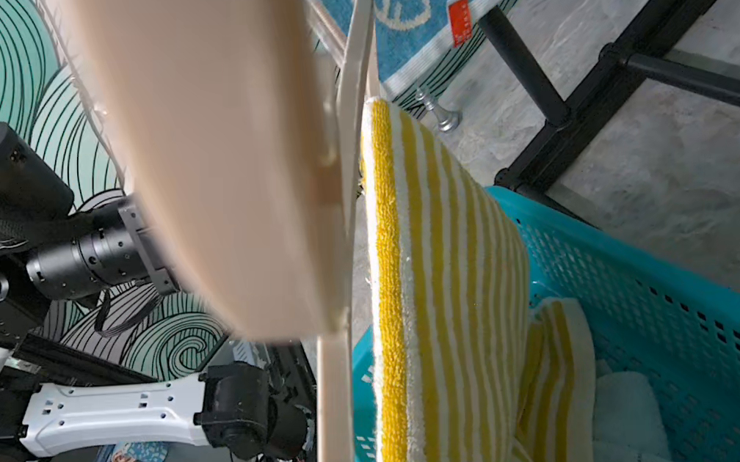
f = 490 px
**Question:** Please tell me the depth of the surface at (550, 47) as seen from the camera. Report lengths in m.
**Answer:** 0.664 meters

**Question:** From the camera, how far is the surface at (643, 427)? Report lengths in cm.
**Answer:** 36.1 centimeters

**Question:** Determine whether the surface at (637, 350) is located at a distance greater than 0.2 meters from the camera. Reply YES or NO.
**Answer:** YES

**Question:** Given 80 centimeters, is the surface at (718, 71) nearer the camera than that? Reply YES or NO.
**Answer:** YES

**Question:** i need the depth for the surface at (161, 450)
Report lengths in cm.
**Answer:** 80.9 centimeters

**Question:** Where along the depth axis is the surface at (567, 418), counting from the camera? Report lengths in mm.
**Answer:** 370 millimeters

